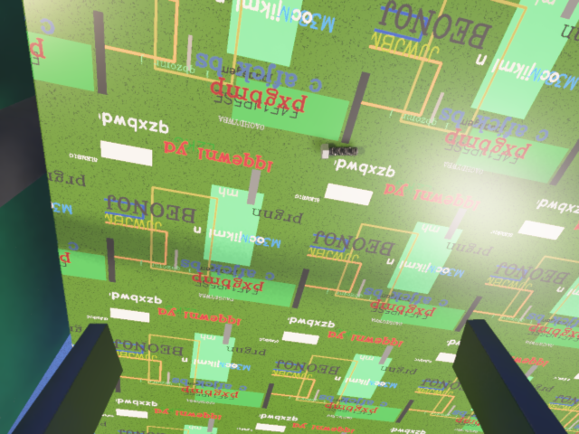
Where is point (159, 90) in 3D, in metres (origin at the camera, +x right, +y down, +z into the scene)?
(-0.107, -0.104, 0.300)

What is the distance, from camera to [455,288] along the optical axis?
0.419 metres

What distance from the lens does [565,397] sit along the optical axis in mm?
534

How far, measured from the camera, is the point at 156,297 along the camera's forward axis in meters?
0.419

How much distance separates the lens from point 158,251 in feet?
1.265

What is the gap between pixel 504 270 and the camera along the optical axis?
40.6 centimetres

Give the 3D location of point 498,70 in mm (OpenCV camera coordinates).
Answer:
(169, -119, 295)

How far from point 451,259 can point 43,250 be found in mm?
863

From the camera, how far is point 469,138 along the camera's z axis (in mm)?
325

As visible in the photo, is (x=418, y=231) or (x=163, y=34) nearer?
(x=163, y=34)

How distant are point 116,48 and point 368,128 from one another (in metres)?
0.214

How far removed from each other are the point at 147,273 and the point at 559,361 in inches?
21.34

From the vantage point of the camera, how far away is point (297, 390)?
515mm

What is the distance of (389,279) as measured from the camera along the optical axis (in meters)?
0.410

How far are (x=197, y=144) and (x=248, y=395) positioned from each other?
1.232ft

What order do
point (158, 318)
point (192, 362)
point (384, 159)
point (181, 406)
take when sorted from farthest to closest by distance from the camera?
point (181, 406)
point (192, 362)
point (158, 318)
point (384, 159)

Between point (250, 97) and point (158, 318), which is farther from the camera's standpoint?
point (158, 318)
